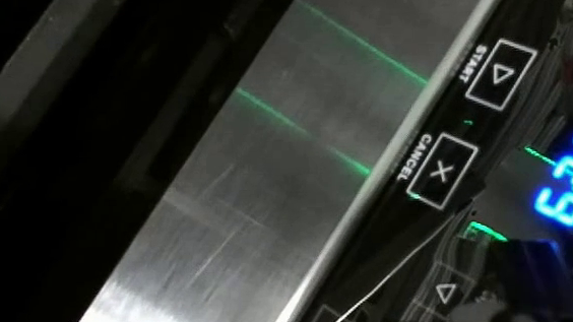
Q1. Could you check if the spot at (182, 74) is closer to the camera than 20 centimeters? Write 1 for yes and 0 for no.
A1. 0

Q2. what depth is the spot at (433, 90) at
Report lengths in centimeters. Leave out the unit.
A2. 20.0

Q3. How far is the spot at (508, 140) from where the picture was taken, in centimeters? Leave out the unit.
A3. 18.5

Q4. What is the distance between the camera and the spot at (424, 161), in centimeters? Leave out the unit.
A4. 19.4

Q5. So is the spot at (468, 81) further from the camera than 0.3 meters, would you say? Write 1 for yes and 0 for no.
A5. 0

